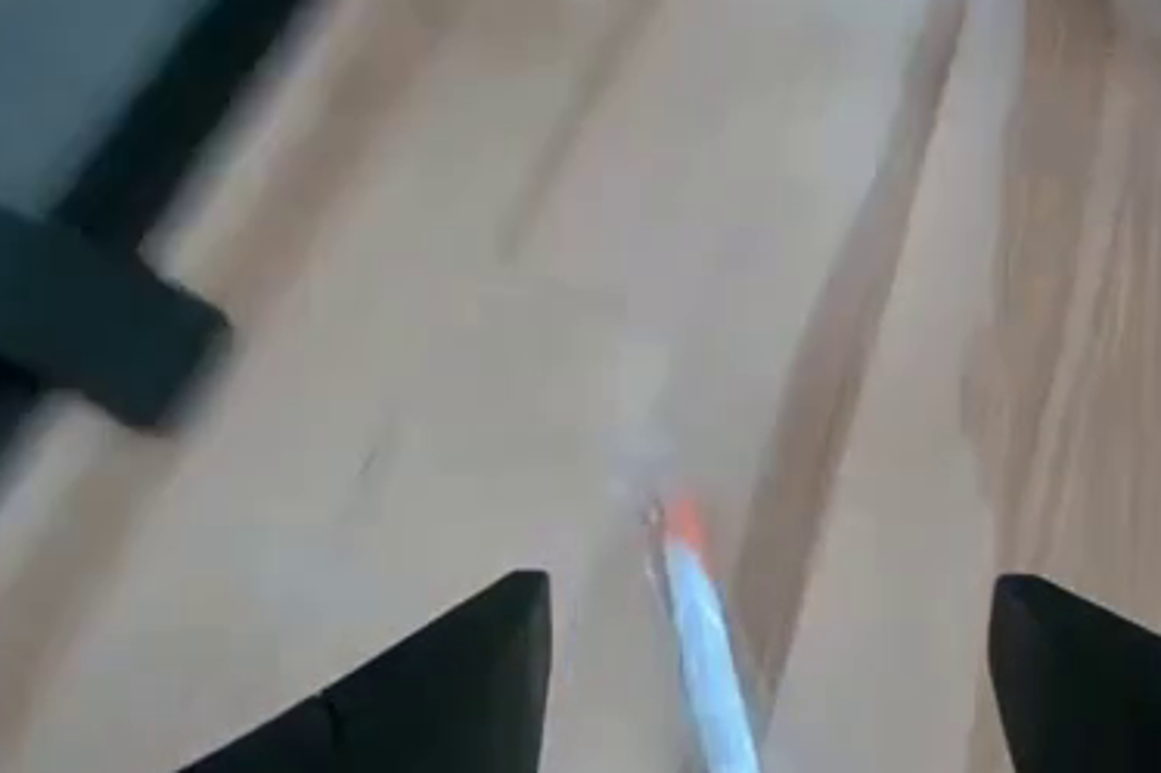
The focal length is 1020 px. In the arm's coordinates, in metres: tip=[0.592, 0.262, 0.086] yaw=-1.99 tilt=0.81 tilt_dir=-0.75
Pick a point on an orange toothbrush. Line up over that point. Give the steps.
Orange toothbrush: at (724, 703)
Where the gripper would land: (583, 717)
Error right in the picture ≈ 0.028 m
Error up in the picture ≈ 0.005 m
Picture right, in the arm's axes = (cos(yaw), sin(yaw)) = (cos(-1.99), sin(-1.99)) = (-0.407, -0.913)
Picture up, in the arm's axes = (-sin(yaw), cos(yaw)) = (0.913, -0.407)
Move = error right × picture right + error up × picture up = 0.028 × (-0.407, -0.913) + 0.005 × (0.913, -0.407) = (-0.007, -0.028) m
New position = tip + move = (0.592, 0.262) + (-0.007, -0.028) = (0.585, 0.234) m
Length of the move = √((-0.007)² + (-0.028)²) = 0.029 m
Lined up before moving (within 0.02 m)? 0.029 ≥ 0.02, so no
